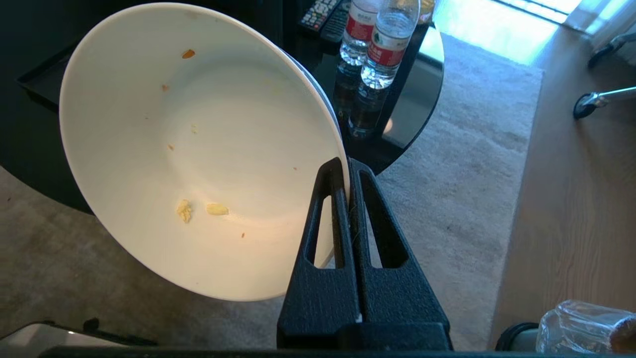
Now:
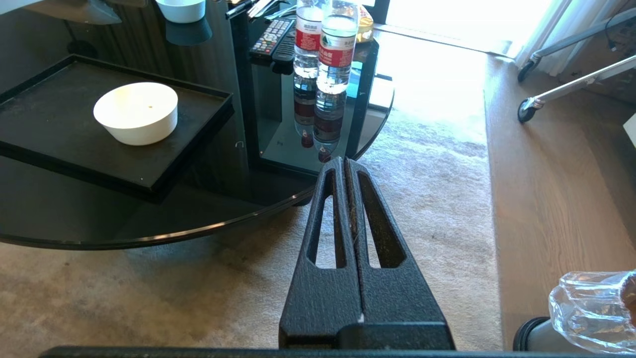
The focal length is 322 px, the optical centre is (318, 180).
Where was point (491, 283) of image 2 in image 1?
[493, 283]
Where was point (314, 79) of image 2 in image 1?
[359, 67]
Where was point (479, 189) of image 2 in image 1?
[507, 186]
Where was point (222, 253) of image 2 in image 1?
hidden
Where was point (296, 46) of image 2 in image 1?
[346, 31]
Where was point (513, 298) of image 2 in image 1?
[511, 300]
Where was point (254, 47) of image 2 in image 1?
[303, 20]
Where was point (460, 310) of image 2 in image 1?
[457, 302]
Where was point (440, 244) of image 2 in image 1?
[454, 237]
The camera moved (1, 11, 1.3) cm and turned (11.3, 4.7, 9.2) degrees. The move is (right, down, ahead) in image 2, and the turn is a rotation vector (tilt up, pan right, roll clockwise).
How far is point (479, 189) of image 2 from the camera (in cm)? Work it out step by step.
Same point in image 1: (507, 186)
Lens distortion: small
Without the rotation = (507, 186) rotated by (-11.3, -4.7, -9.2) degrees = (479, 221)
Parallax in y = 221 - 189 = 32 px
Pixels from centre = 221 - 180 = 41 px
Depth = (focal length * move down - pixels from centre * move ahead) / parallax = (322 * 11 - 41 * 1.3) / 32 = (3542 - 53.3) / 32 = 3488.7 / 32 = 109.0 cm
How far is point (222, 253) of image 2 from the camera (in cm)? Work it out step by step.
Same point in image 1: hidden, so can't triangulate
Estimated depth ≈ 87.0 cm
